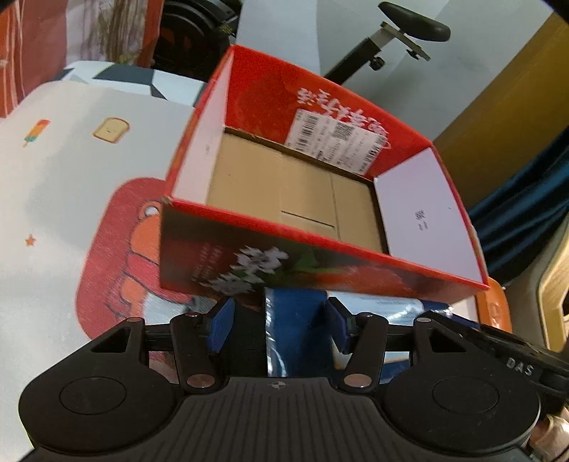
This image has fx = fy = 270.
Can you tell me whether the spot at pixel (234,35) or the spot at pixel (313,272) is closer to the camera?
spot at pixel (313,272)

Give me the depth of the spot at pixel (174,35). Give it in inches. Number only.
24.8

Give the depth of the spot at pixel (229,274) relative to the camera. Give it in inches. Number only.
7.0

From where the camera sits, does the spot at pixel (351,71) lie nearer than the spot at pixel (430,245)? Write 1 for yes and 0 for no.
0

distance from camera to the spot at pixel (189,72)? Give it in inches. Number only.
29.8

